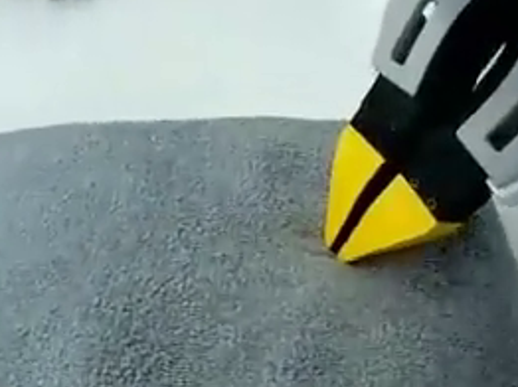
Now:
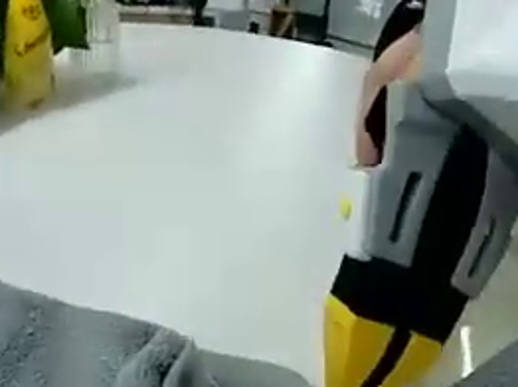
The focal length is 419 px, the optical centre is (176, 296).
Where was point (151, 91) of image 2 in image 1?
out of view
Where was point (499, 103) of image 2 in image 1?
moved
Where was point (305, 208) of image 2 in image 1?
hidden
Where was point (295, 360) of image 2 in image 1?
hidden
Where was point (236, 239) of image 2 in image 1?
hidden
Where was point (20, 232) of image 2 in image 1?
[173, 74]
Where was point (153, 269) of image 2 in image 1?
[320, 114]
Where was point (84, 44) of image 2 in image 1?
out of view
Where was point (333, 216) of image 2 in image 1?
hidden
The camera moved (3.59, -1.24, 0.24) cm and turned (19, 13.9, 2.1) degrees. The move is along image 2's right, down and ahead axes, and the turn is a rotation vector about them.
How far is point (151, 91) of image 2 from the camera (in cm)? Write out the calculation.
Same point in image 1: out of view, so can't triangulate
Estimated depth ~ 53.5 cm
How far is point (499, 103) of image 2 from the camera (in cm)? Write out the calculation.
Same point in image 1: it moved, so can't triangulate
Estimated depth ~ 7.9 cm
